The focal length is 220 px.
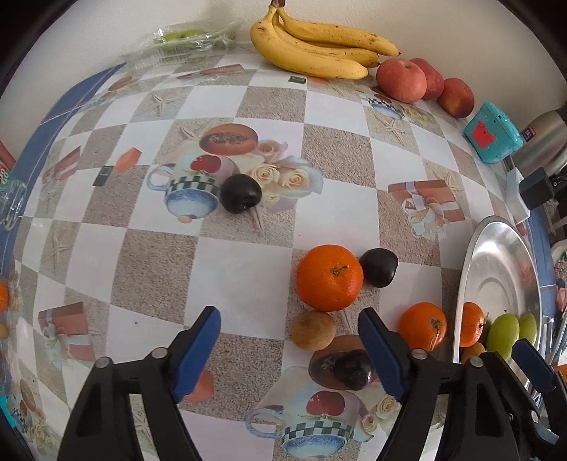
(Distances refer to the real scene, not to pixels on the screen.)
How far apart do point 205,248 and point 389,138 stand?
20.5 centimetres

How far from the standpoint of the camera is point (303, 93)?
0.638ft

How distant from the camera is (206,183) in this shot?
6.05 inches

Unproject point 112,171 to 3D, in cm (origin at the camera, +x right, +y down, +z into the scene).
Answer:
(-16.9, -7.5, 14.9)

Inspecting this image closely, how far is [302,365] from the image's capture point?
125mm

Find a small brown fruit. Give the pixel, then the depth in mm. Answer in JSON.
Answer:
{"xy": [313, 330], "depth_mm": 114}

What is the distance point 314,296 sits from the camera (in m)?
0.114

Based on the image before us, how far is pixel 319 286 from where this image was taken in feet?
0.367

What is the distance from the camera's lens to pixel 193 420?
0.103 meters

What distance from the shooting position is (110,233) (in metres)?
0.134

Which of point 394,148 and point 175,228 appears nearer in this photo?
point 175,228

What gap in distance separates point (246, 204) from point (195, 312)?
0.256ft

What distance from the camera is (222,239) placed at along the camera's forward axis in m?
0.143

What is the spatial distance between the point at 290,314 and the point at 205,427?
102 mm

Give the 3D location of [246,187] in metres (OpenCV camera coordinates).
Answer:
(-0.026, -0.040, 0.135)

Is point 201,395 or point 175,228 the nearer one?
point 201,395

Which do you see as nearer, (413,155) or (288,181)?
(288,181)

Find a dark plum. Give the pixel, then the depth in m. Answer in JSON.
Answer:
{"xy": [241, 193], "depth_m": 0.134}

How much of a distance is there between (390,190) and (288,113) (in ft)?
0.396
